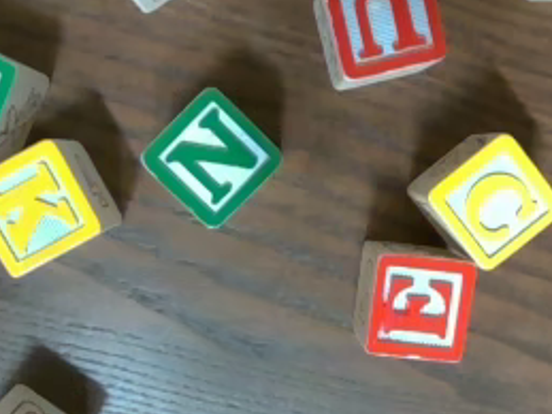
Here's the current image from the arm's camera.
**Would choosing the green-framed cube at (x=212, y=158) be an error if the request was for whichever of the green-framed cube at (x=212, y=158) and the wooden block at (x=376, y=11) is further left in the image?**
no

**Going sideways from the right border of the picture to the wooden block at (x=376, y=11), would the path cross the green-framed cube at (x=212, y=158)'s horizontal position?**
no

